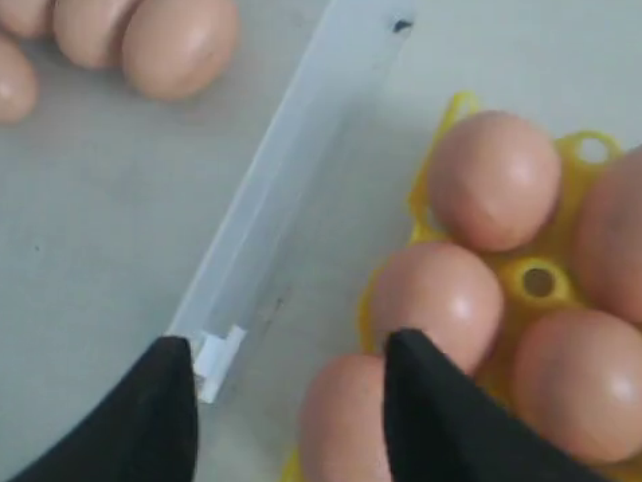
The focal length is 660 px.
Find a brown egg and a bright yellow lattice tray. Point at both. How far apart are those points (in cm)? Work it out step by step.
Brown egg: at (494, 169), depth ≈ 20.2 cm
Bright yellow lattice tray: at (533, 277), depth ≈ 21.1 cm
Gap across the image ≈ 3.7 cm
Depth gap = 21.1 - 20.2 = 0.9 cm
Straight-line distance = √(gap across the image² + depth gap²) = √(3.7² + 0.9²) = 3.8 cm
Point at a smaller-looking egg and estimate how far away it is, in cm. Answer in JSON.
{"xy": [591, 386], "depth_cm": 17.6}
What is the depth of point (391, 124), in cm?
28.5
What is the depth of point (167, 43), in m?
0.264
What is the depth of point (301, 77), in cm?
22.6
